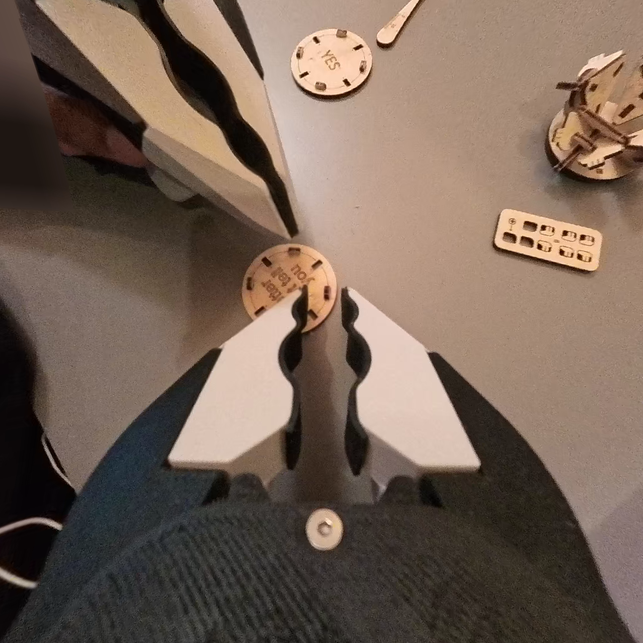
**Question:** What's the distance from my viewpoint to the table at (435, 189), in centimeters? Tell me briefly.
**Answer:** From where the picture was taken, the table at (435, 189) is about 18.0 centimeters away.

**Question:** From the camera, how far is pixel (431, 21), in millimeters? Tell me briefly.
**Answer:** The z-distance from the camera to pixel (431, 21) is 203 millimeters.

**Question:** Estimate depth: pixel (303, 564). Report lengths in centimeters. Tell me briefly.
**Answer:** The camera is separated from pixel (303, 564) by 4.6 centimeters.

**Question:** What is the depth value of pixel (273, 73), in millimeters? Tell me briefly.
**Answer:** In this image, the depth of pixel (273, 73) is roughly 203 millimeters.

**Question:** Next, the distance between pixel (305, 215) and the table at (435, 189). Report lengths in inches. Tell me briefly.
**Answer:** The segment joining pixel (305, 215) and the table at (435, 189) has a length of 3.1 inches.

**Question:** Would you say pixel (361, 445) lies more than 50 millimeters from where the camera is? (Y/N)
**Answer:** Y

